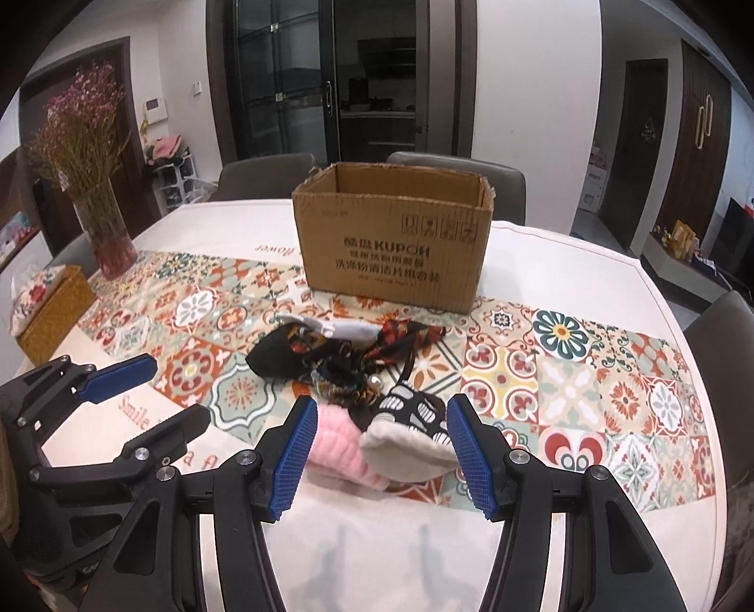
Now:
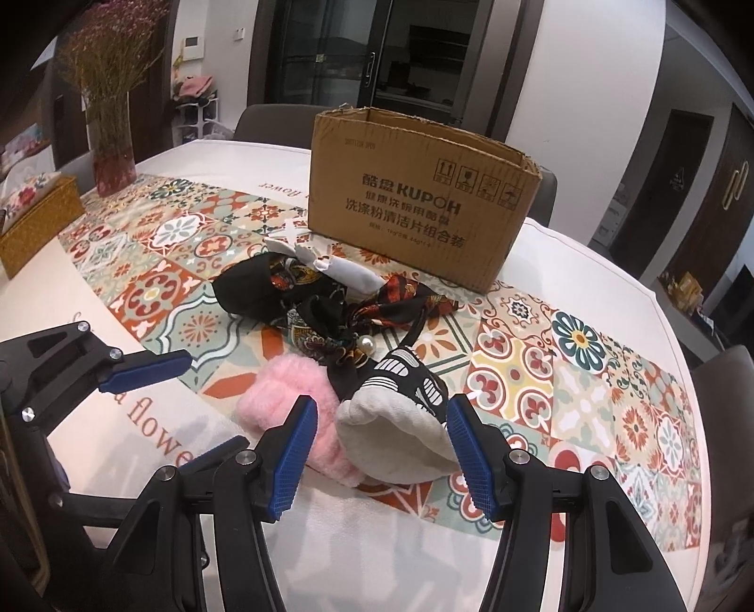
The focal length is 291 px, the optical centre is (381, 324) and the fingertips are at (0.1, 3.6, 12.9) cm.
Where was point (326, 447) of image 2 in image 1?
[357, 464]
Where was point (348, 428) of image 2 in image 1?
[368, 451]
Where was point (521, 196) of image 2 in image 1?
[478, 230]
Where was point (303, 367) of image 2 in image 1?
[331, 412]
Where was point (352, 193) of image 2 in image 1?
[338, 254]
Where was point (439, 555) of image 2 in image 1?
[455, 532]
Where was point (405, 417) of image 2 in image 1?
[402, 437]
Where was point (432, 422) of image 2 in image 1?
[424, 437]
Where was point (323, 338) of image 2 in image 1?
[341, 388]
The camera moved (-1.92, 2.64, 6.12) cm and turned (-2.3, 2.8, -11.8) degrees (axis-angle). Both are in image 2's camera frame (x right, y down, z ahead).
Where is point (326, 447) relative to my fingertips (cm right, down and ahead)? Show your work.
Same point in image 1: (357, 464)
Lens distortion: too large to triangulate
Estimated depth ≈ 14.4 cm
Right of the camera ≈ -3.0 cm
Down from the camera ≈ 6.6 cm
Offset = (right, down, depth) − fingertips = (-3.0, 6.6, 14.4) − (0.1, 3.6, 12.9) = (-3.1, 3.0, 1.5) cm
Is that point where the fingertips would close? no
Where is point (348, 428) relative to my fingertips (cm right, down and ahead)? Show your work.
Same point in image 1: (368, 451)
Lens distortion: too large to triangulate
Estimated depth ≈ 12.1 cm
Right of the camera ≈ -1.4 cm
Down from the camera ≈ 4.6 cm
Offset = (right, down, depth) − fingertips = (-1.4, 4.6, 12.1) − (0.1, 3.6, 12.9) = (-1.5, 1.0, -0.8) cm
Is that point where the fingertips would close? yes
